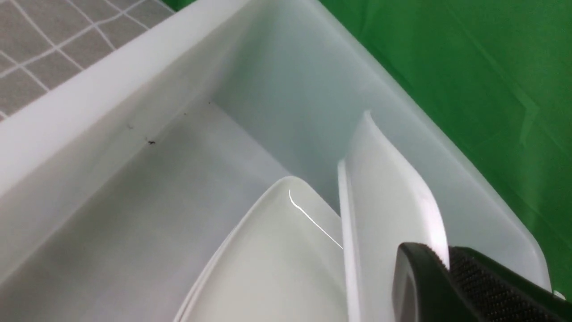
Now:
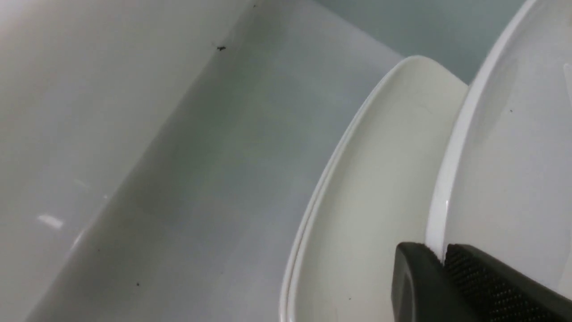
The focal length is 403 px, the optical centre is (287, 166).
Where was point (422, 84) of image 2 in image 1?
[296, 197]
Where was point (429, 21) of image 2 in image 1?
[309, 152]
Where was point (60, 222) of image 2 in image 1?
out of view
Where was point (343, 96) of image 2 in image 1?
[239, 195]
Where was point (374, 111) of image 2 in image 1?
[259, 212]
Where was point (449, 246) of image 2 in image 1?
on the gripper
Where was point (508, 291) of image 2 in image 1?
on the gripper
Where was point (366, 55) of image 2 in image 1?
[261, 166]
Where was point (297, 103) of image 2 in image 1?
[203, 194]
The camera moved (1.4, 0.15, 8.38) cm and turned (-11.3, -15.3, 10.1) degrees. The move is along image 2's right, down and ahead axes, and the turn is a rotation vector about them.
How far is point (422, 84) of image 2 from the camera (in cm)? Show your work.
In image 1: (296, 197)
Lens distortion: small
Without the rotation = (296, 197) rotated by (11.3, 15.3, -10.1) degrees = (406, 105)
Shift in y = 105 - 84 = 21 px
Pixels from centre = 105 - 166 = -61 px
Depth = (focal length × move down - pixels from centre × move ahead) / shift = (403 × 0.15 - (-61) × 8.38) / 21 = (60.45 - (-511.18)) / 21 = 571.63 / 21 = 27.2 cm
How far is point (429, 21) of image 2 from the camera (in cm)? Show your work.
In image 1: (309, 152)
Lens distortion: small
Without the rotation = (309, 152) rotated by (11.3, 15.3, -10.1) degrees = (413, 54)
Shift in y = 54 - 21 = 33 px
Pixels from centre = 54 - 166 = -112 px
Depth = (focal length × move down - pixels from centre × move ahead) / shift = (403 × 0.15 - (-112) × 8.38) / 33 = (60.45 - (-938.56)) / 33 = 999.01 / 33 = 30.3 cm
